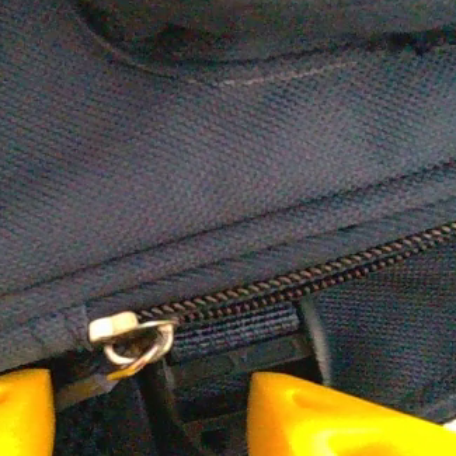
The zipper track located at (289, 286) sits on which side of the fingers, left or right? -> right
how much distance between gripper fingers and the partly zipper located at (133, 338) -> 0.014 metres
